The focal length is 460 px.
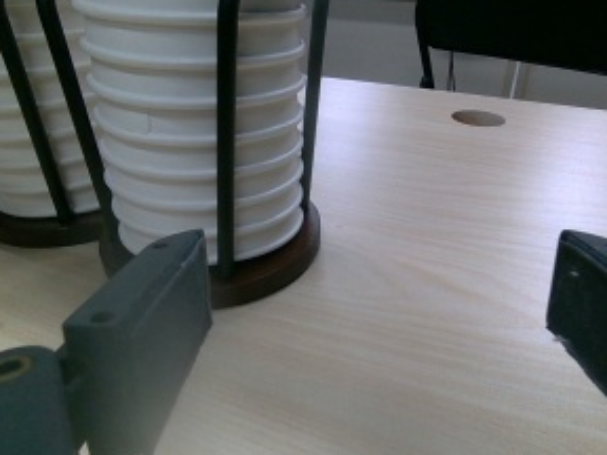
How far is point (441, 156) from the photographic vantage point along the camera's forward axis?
13.47 inches

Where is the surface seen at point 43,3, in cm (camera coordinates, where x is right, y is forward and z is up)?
(-9.5, 17.5, 8.3)

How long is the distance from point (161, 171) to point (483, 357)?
14.2 cm

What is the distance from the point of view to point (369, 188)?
11.68 inches

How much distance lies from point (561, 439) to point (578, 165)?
0.253 metres

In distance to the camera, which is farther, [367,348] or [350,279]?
[350,279]

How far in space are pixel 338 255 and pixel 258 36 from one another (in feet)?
0.371

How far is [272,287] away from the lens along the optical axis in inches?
8.04

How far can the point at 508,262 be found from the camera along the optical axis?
0.738ft

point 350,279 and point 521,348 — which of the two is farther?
point 350,279

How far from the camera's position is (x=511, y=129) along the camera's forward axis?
1.295ft

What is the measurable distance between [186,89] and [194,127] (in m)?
0.014

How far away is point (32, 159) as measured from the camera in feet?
0.748

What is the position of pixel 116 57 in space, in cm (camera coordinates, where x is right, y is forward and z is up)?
(-6.3, 16.1, 5.8)

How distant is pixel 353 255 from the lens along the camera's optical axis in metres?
0.233

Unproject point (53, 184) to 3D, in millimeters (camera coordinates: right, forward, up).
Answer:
(-121, 232, 21)

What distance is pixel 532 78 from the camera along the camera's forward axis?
139.5cm

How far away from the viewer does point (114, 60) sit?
0.531 ft

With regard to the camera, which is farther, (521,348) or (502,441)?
(521,348)

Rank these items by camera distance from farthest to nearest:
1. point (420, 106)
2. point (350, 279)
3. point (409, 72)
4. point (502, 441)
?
point (409, 72), point (420, 106), point (350, 279), point (502, 441)

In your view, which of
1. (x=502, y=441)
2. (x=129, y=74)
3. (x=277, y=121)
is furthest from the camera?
(x=277, y=121)

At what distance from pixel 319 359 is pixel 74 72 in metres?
0.149

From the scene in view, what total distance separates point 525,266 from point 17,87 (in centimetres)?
24.7
